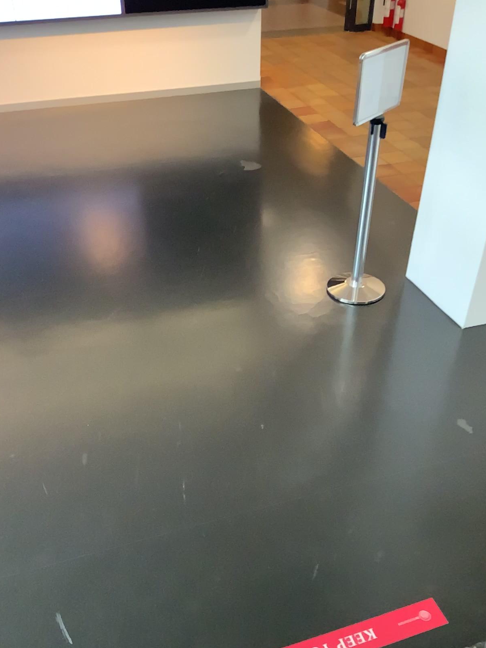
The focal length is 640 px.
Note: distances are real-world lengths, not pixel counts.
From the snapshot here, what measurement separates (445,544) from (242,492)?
81cm

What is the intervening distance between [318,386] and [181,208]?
232cm

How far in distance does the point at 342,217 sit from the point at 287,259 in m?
0.80

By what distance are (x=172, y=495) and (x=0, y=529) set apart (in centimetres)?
68

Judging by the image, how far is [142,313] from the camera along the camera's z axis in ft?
12.2

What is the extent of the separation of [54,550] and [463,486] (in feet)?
5.45

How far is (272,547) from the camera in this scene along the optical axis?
244cm

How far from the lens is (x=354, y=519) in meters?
2.55

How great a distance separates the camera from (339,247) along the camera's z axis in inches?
174

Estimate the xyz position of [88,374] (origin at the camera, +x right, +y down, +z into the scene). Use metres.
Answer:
(-0.79, 0.26, 3.27)

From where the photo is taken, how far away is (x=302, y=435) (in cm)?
294

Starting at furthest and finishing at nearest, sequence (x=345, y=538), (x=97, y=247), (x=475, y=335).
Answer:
(x=97, y=247) → (x=475, y=335) → (x=345, y=538)

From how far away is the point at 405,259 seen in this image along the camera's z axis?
13.9 feet

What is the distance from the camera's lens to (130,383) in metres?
3.21

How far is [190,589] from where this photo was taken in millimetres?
2280

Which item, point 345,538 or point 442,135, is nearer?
point 345,538

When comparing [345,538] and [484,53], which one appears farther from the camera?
[484,53]

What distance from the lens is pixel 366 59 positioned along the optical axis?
3394 millimetres

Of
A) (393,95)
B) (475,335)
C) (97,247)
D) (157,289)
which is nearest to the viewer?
(393,95)

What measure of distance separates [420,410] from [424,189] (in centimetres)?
139

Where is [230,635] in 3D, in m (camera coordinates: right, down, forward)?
(-0.04, 1.04, 2.14)

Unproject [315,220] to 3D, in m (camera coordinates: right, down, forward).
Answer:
(0.53, -0.76, 4.76)

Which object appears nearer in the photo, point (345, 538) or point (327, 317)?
point (345, 538)
